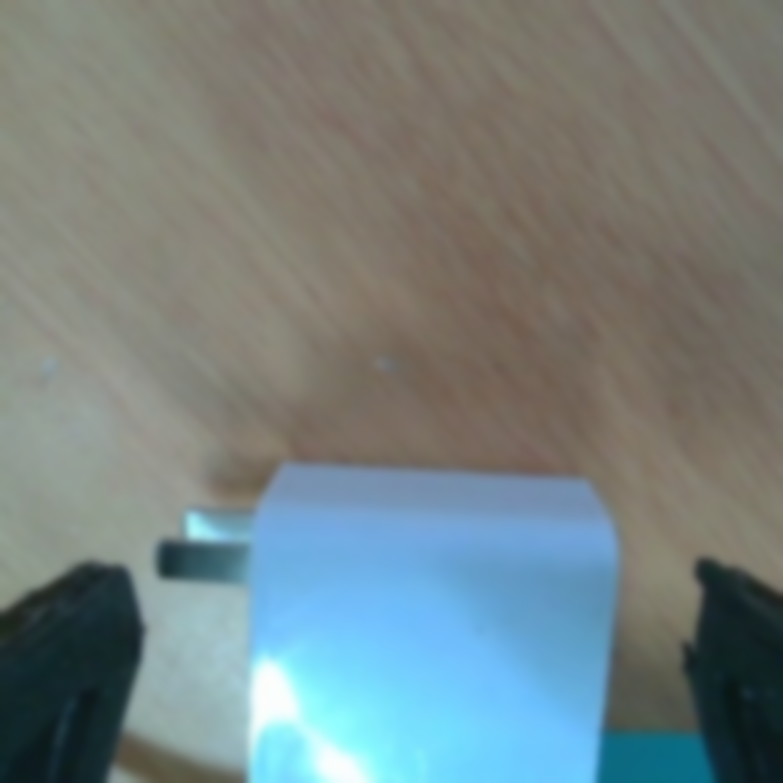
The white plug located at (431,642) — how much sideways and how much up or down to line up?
right: 3 mm, down: 7 mm
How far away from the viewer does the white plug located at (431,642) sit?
99 mm
